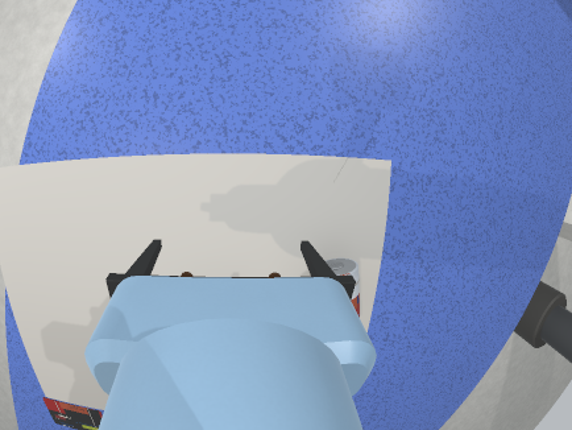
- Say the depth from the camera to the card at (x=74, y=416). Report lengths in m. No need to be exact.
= 0.24
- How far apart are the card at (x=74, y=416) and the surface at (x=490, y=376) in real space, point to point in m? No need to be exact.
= 2.39
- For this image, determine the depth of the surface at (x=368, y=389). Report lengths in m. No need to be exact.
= 0.28
